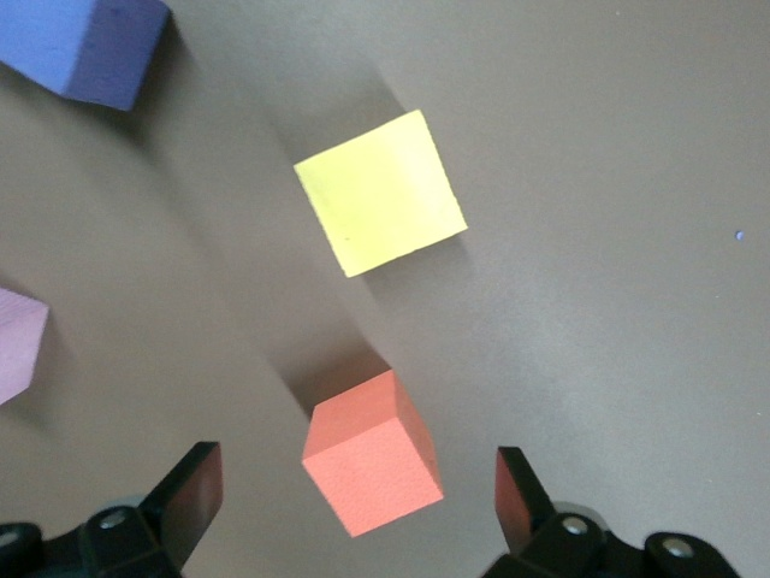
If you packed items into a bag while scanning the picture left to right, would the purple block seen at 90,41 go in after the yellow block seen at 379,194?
No
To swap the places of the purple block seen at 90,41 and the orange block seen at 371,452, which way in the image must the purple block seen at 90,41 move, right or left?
Right
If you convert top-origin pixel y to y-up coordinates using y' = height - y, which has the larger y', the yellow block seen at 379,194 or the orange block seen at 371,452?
The yellow block
